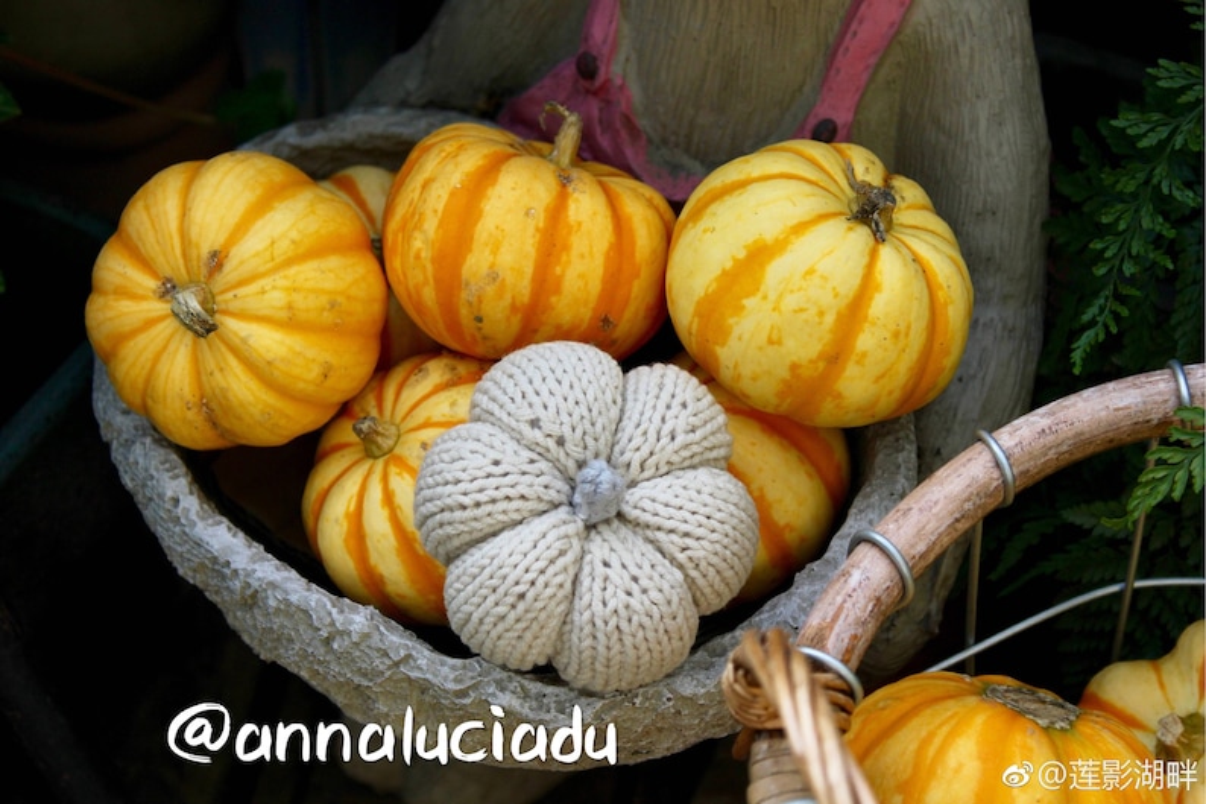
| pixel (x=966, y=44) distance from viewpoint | 56.8 centimetres |
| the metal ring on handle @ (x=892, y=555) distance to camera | 44.9 centimetres |
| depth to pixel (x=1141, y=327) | 57.9 centimetres |
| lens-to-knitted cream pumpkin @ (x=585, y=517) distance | 47.5 centimetres |
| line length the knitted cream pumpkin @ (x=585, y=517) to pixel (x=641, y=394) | 4.6 centimetres |
